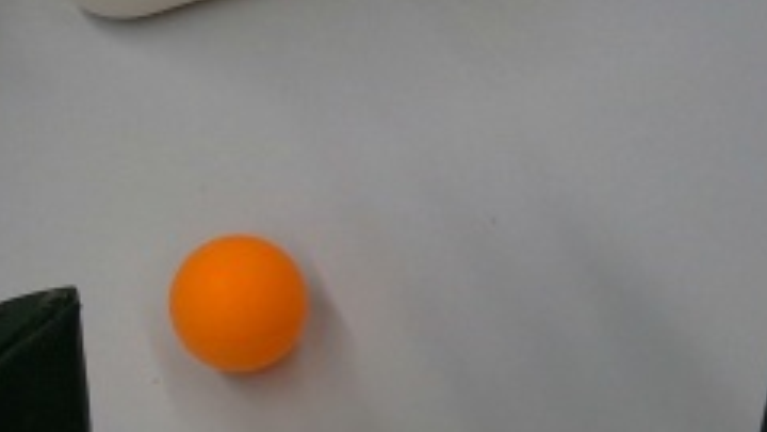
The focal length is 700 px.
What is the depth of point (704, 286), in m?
0.231
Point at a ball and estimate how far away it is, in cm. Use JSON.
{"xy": [238, 302], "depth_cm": 18.8}
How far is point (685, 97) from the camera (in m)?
0.275
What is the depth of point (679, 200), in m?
0.249
